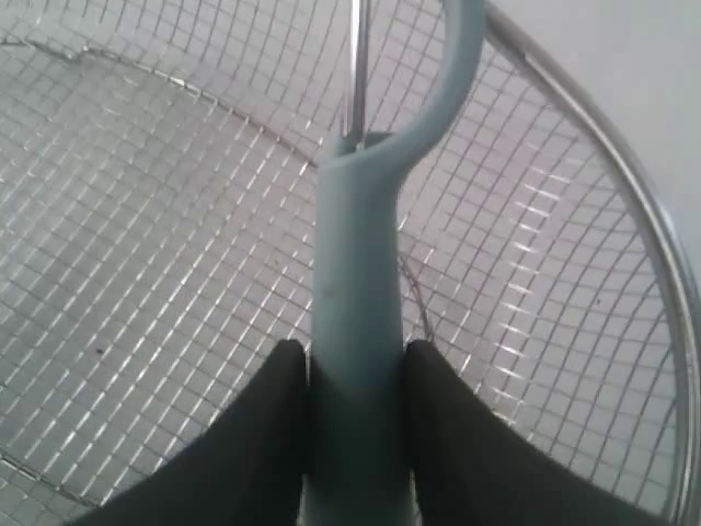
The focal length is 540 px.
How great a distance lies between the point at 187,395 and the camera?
6.39 inches

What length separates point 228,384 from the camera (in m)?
0.164

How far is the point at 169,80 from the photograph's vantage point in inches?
7.53

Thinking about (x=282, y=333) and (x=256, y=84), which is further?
(x=256, y=84)

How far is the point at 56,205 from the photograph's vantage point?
0.176m

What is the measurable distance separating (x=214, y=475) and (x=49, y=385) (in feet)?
0.381

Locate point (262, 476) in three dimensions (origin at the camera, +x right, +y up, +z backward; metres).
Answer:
(-0.011, -0.030, -0.070)

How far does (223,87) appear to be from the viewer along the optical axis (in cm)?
19.1

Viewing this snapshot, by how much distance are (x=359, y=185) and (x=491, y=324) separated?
0.087 m

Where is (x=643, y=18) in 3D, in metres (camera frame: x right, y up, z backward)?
(0.120, 0.090, -0.222)

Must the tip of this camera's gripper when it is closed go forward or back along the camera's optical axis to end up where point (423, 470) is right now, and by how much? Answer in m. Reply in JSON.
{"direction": "back", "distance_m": 0.026}

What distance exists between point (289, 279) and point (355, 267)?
7.2 centimetres

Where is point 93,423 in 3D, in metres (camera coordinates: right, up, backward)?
(-0.074, -0.054, -0.158)

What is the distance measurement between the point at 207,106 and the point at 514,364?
13.5 cm

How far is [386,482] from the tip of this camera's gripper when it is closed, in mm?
26

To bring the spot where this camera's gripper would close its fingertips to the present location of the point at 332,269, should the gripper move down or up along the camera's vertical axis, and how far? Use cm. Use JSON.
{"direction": "up", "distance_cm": 2.8}

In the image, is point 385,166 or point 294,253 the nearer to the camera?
point 385,166

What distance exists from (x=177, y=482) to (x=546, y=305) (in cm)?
14.1

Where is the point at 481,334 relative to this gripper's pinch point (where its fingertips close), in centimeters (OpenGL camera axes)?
(4.1, 0.3, -5.3)

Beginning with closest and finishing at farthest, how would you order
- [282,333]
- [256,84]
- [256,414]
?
[256,414]
[282,333]
[256,84]

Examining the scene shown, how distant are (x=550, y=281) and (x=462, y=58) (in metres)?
0.089

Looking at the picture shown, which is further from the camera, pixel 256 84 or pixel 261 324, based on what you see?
pixel 256 84

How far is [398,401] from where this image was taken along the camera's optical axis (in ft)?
0.336

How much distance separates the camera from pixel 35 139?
18.2 cm

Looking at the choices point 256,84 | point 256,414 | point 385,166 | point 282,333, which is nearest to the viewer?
point 256,414

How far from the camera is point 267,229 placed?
0.587 feet

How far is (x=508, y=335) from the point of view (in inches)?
6.89
